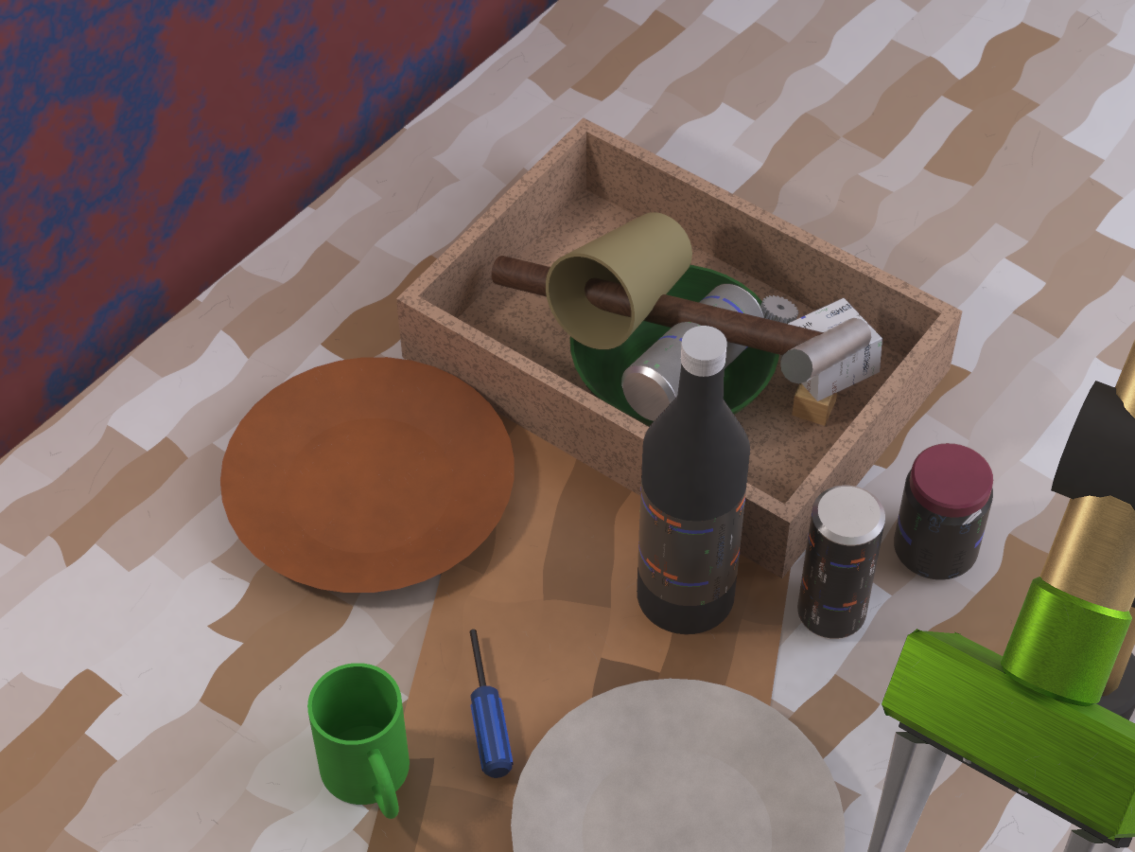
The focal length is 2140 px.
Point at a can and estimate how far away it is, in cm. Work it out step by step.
Pixel: (840, 560)
Edges: (805, 555), (875, 568)
Span in the image = sqrt((875 - 805)^2 + (568 - 555)^2) = 71 px
True span: about 5.1 cm
Distance from the camera = focal length * true span / span in the image = 2140 * 5.1 / 71 = 153.7 cm
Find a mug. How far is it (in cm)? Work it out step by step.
Pixel: (355, 717)
Edges: (349, 664), (367, 804)
Span in the image = sqrt((367 - 349)^2 + (804 - 664)^2) = 141 px
True span: about 10.5 cm
Distance from the camera = focal length * true span / span in the image = 2140 * 10.5 / 141 = 159.4 cm
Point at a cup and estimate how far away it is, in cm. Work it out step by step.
Pixel: (639, 269)
Edges: (555, 318), (691, 249)
Span in the image = sqrt((691 - 555)^2 + (318 - 249)^2) = 153 px
True span: about 12.7 cm
Distance from the camera = focal length * true span / span in the image = 2140 * 12.7 / 153 = 177.6 cm
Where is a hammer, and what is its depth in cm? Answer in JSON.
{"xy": [736, 326], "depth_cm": 168.3}
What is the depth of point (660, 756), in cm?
156.6
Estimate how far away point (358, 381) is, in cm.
176.8
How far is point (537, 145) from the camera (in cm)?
196.0
